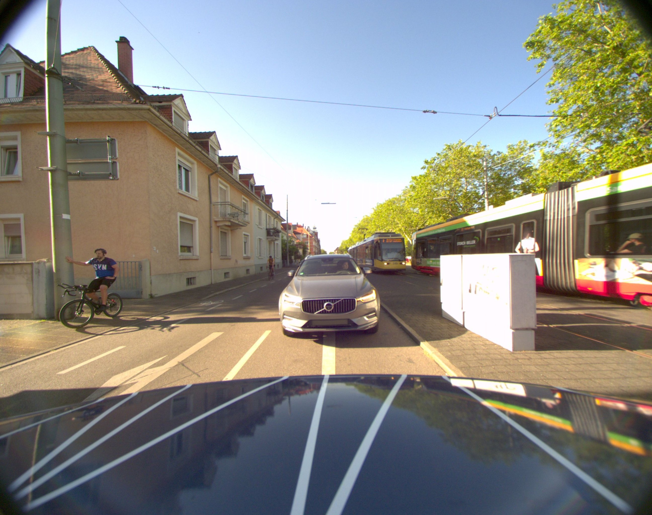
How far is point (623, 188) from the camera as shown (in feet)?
17.3

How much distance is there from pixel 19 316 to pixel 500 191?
34.7 m

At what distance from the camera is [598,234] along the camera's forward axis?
229 inches

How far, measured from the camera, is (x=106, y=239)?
9.22 metres

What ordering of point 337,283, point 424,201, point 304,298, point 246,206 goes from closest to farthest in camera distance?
1. point 304,298
2. point 337,283
3. point 246,206
4. point 424,201

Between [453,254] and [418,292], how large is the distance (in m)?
6.08

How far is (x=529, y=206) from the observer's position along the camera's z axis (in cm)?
767

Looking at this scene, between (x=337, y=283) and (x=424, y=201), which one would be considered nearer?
(x=337, y=283)

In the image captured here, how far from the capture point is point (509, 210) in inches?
335

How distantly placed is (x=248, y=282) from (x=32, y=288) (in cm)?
1030

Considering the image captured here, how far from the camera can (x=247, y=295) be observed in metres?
10.8

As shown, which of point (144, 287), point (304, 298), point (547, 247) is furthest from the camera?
point (144, 287)

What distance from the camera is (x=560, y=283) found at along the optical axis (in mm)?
6622

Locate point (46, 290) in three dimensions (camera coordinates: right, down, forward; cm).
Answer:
(-719, 79, 587)

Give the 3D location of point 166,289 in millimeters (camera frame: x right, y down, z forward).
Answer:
(-7104, 1290, 10114)

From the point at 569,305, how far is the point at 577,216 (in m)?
2.53

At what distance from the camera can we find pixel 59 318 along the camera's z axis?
16.8 feet

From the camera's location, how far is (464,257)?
1147 cm

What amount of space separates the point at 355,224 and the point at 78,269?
75.3 meters

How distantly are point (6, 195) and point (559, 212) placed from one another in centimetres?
1984

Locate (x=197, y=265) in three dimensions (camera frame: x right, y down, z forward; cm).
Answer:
(-715, 28, 1264)

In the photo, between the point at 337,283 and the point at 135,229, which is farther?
the point at 135,229

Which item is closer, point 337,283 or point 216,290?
point 337,283
